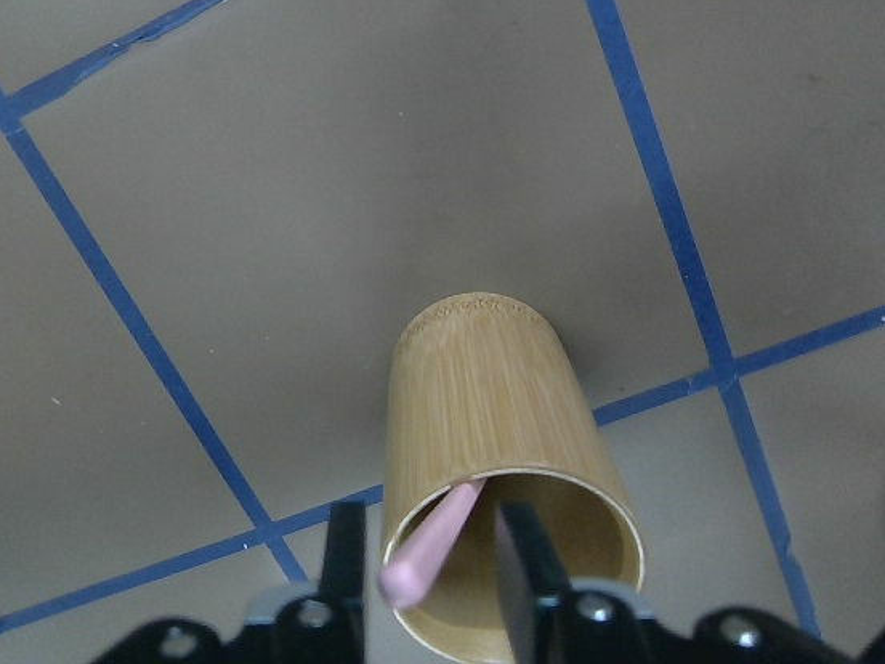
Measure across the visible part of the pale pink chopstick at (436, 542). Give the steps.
True span ≈ 1.0 cm
Opposite edges: (416, 529), (449, 551)
Span in pixels = √((449 - 416)² + (551 - 529)²) = 40 px
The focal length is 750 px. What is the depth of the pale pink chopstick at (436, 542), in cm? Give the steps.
Distance = focal length × true span / span in pixels = 750 × 1.0 / 40 = 18.8 cm
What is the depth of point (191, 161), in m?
0.31
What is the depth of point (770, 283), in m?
0.32
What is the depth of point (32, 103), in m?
0.31
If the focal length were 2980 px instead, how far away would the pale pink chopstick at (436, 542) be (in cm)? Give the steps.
Distance = focal length × true span / span in pixels = 2980 × 1.0 / 40 = 74.5 cm
